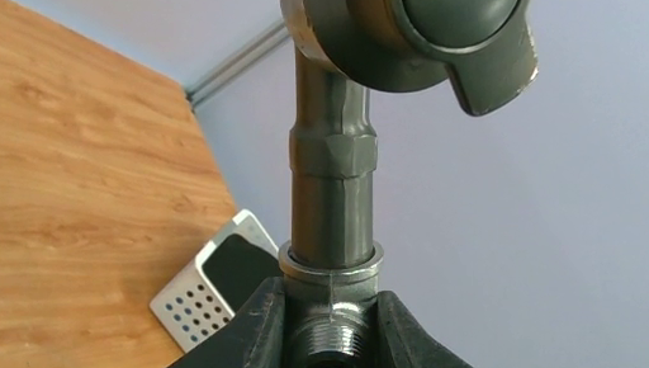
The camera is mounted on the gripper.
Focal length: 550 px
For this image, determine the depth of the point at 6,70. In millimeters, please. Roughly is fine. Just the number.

615

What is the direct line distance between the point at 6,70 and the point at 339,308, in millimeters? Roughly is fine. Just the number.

620

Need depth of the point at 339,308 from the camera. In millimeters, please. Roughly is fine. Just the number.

128

